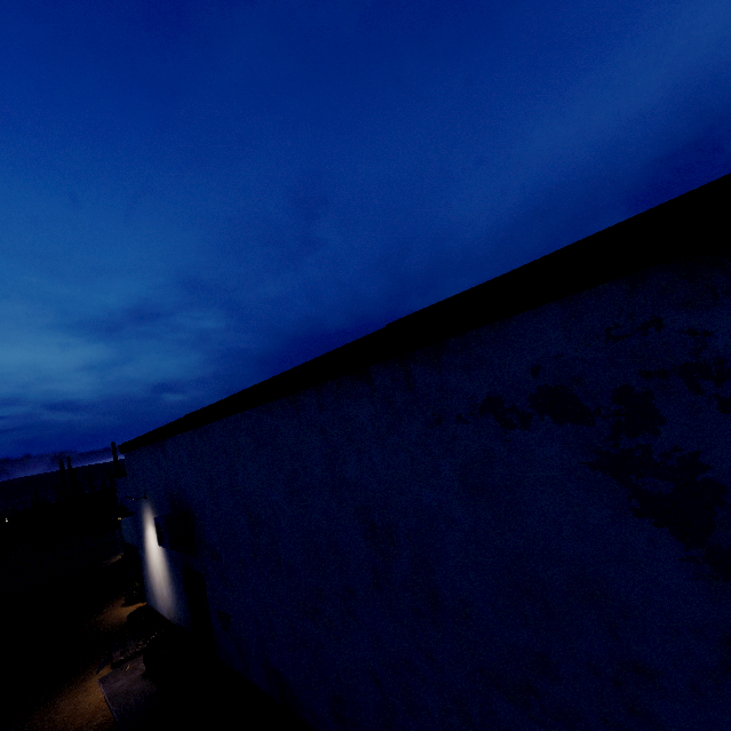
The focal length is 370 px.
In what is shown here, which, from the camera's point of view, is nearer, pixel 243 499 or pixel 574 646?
pixel 574 646

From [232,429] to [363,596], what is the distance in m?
2.94

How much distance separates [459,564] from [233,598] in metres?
4.66

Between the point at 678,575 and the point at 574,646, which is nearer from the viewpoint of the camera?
the point at 678,575

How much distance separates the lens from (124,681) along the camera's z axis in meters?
7.83

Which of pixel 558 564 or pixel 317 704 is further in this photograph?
pixel 317 704

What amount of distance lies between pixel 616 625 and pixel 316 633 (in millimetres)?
3387

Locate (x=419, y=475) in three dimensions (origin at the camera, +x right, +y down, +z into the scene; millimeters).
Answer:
(448, 923, 3046)

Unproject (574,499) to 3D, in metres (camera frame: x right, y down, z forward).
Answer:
(1.28, 0.82, 2.23)

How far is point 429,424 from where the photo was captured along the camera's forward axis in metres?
2.94

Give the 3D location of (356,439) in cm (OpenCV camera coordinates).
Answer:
(-9, 73, 355)

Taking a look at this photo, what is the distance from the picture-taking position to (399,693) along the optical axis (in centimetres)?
340

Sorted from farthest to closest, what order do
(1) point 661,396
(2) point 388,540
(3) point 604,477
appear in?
(2) point 388,540 > (3) point 604,477 > (1) point 661,396

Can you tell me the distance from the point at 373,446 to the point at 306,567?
2.05m

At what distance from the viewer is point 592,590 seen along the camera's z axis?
86.5 inches

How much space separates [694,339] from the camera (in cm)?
179

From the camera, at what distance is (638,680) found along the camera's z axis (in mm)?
2063

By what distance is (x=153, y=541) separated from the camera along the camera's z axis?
8827mm

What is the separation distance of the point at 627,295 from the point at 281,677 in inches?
238

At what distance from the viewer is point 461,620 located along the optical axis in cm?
286

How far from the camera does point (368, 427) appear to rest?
3418mm

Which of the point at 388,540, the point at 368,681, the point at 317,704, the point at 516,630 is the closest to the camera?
the point at 516,630

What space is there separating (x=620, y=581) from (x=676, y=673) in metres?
0.47
